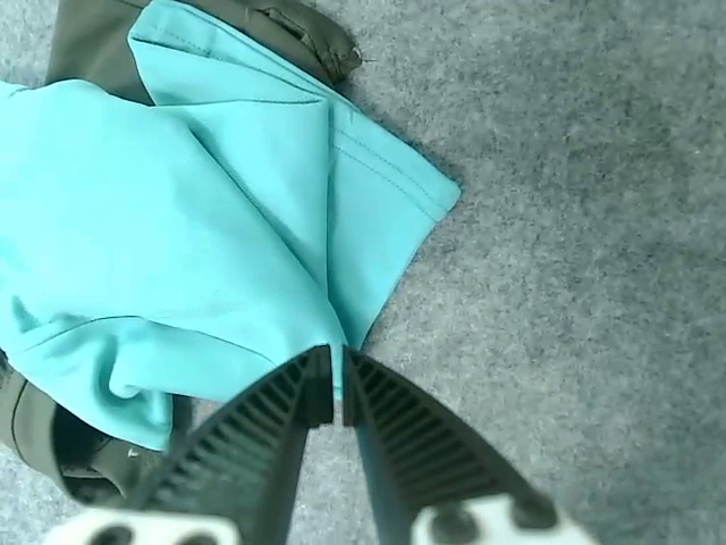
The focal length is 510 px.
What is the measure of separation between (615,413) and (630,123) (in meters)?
0.13

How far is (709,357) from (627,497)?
0.08m

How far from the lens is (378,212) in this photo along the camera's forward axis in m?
0.21

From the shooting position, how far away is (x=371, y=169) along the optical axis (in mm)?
209

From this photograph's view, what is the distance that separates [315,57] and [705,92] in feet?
0.51

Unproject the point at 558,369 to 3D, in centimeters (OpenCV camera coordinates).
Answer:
(9.4, 4.7, 24.0)

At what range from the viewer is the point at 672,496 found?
0.26 metres

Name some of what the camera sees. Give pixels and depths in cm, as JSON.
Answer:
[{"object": "teal shirt", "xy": [193, 227], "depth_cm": 18.0}, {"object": "dark garment", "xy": [92, 40], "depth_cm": 20.3}]

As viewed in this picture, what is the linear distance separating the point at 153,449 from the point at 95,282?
7.1cm

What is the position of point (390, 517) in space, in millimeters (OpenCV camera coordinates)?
(6, 42, 87)

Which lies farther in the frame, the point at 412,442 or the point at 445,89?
the point at 445,89

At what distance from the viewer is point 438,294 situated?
0.23 metres

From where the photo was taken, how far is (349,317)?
21.8cm

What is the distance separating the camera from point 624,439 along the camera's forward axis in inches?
9.80

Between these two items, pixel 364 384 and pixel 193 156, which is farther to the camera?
pixel 193 156

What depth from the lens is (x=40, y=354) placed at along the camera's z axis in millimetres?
191

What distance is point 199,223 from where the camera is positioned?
180mm
